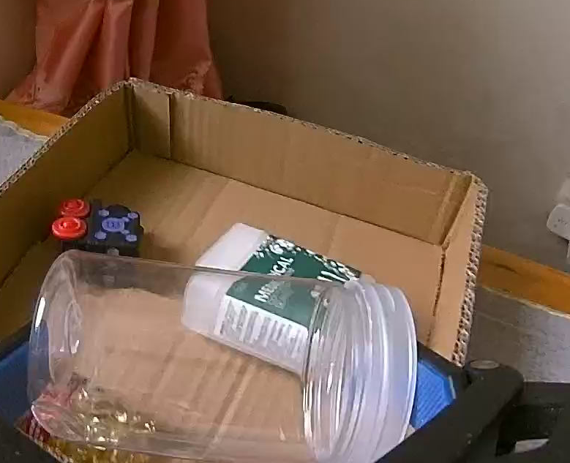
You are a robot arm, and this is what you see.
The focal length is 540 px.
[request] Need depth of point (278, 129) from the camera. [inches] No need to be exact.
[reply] Maybe 14 in.
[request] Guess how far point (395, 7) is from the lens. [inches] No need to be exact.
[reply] Roughly 30 in from the viewpoint.
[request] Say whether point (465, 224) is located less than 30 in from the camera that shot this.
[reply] yep
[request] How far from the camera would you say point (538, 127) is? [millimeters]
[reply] Maybe 787 mm.
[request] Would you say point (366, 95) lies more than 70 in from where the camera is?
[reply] nope
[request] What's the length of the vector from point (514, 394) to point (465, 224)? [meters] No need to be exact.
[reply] Around 0.25 m.
